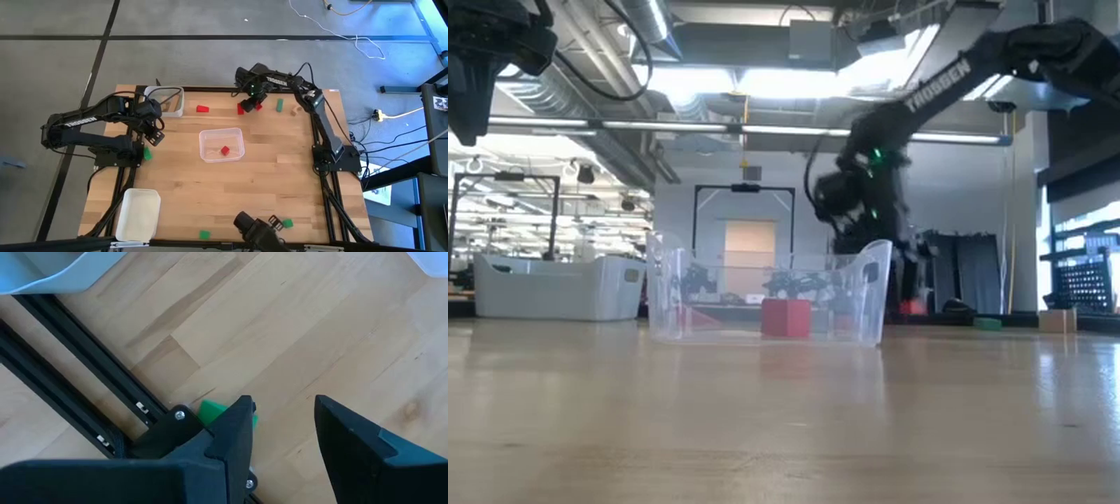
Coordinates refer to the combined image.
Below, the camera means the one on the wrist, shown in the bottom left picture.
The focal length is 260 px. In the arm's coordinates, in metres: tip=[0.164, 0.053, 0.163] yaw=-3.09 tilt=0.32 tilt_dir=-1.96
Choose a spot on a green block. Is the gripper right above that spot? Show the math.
Green block: at (212, 409)
Where the gripper would land: (245, 371)
Gap right in the image ≈ -0.036 m
Gap up in the image ≈ -0.040 m
Image right, in the arm's axes = (cos(yaw), sin(yaw)) = (cos(-3.09), sin(-3.09)) = (-0.999, -0.052)
Image up, in the arm's axes = (-sin(yaw), cos(yaw)) = (0.052, -0.999)
Move = gap right × image right + gap up × image up = -0.036 × (-0.999, -0.052) + (-0.040) × (0.052, -0.999) = (0.034, 0.042) m
Target = tip + move = (0.164, 0.053) + (0.034, 0.042) = (0.198, 0.095) m
Length of the move = √(0.034² + 0.042²) = 0.054 m
Lined up (within 0.02 m)? 0.054 ≥ 0.02, so no
